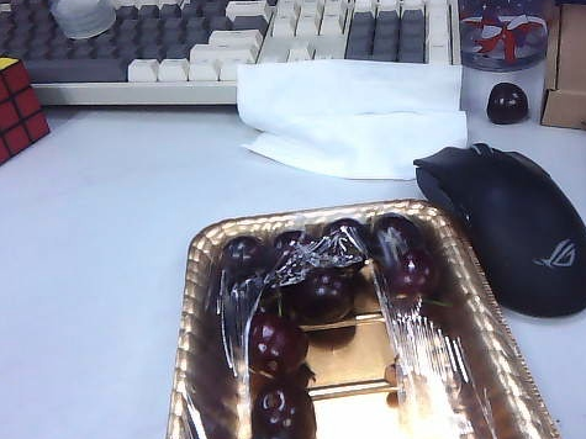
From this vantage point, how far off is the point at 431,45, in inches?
The point at 431,45 sits about 16in away.

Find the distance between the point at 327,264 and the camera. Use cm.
It's roughly 26cm from the lens.

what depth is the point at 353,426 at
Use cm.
About 22cm.

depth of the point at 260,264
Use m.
Approximately 0.27m.

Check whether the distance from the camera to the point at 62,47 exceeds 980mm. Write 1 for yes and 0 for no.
0

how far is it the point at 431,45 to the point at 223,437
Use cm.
Somewhere around 31cm.

